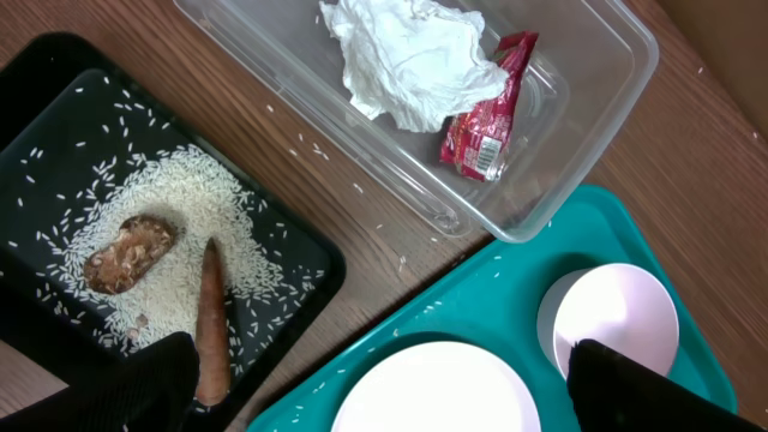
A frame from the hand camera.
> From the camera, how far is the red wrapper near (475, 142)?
33.4 centimetres.
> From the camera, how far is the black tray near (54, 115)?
29.2 centimetres.
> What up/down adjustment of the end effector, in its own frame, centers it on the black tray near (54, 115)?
Up: 1.3 centimetres.
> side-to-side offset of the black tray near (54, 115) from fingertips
Left: 25.1 centimetres.
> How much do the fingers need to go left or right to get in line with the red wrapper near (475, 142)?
Right: 7.7 centimetres.
